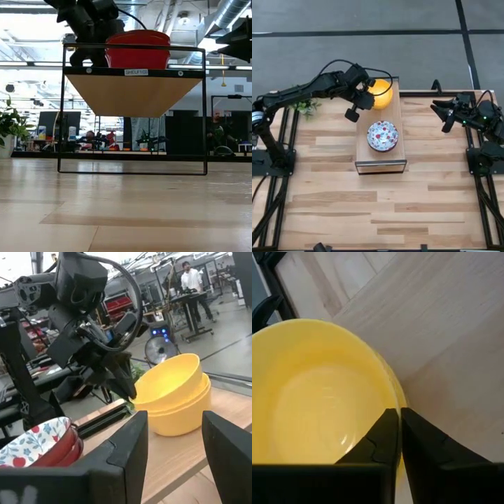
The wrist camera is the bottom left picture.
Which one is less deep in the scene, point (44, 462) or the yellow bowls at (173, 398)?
Point (44, 462).
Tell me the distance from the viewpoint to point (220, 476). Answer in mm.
About 79 mm.
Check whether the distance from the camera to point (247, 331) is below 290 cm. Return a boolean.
False
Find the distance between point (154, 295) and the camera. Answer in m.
About 4.486 m.
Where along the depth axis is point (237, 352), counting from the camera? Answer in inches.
About 121.4 in.
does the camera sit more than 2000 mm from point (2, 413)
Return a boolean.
False
